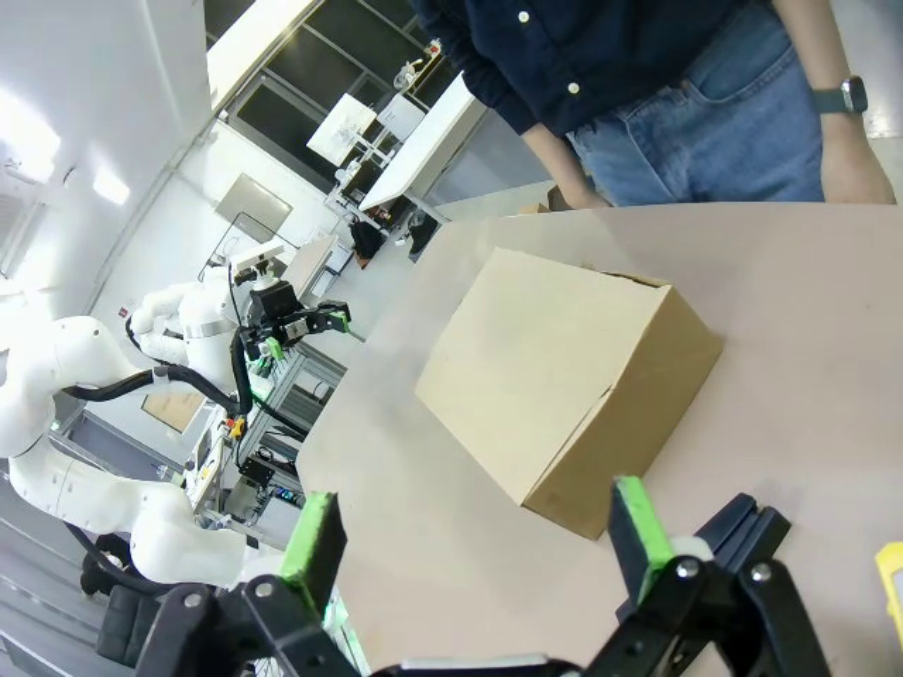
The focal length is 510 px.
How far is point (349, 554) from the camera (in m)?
0.648
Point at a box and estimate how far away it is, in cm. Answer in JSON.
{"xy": [565, 367], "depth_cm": 37.2}
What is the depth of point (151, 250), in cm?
498.2
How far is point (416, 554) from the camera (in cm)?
53.3
